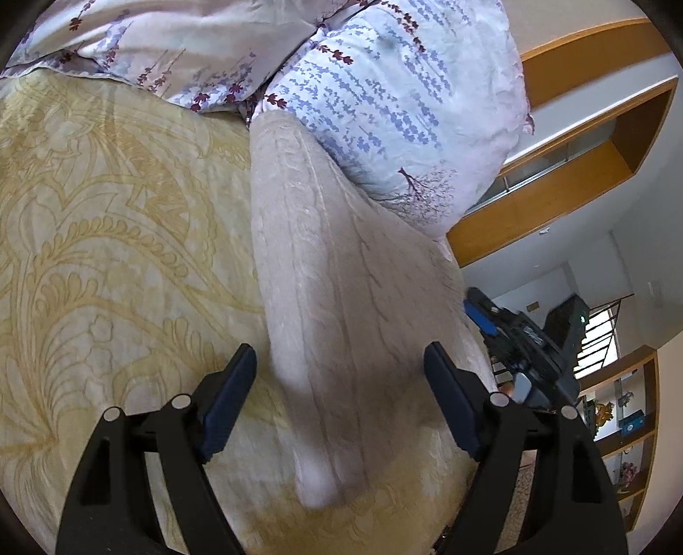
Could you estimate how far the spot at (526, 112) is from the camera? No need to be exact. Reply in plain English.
The estimated depth of the spot at (526, 112) from the camera is 0.34 meters.
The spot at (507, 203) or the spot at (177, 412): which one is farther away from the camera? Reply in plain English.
Ranking the spot at (507, 203) and the spot at (177, 412) by depth, the farther comes out as the spot at (507, 203).
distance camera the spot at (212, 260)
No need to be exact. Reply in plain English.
The depth of the spot at (212, 260) is 0.13 meters.
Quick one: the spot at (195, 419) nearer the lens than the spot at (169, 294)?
yes
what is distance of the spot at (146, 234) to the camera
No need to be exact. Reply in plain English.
The spot at (146, 234) sits 0.11 meters from the camera.
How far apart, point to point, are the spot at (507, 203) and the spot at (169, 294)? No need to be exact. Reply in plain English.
Measured in 3D, the distance from the spot at (507, 203) to the spot at (169, 294) is 1.80 meters.
